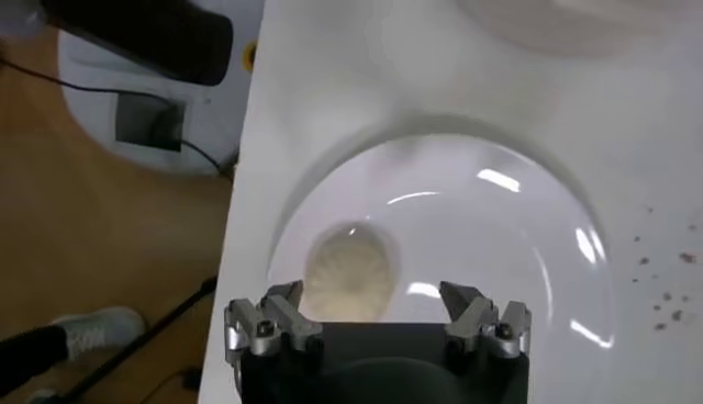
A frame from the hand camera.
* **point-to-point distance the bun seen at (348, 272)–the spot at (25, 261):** 1267 millimetres
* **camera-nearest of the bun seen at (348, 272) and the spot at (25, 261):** the bun seen at (348, 272)
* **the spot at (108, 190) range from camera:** 1088 millimetres
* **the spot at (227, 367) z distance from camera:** 344 millimetres
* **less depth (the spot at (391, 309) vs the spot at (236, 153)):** the spot at (391, 309)
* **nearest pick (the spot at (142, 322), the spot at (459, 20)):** the spot at (459, 20)
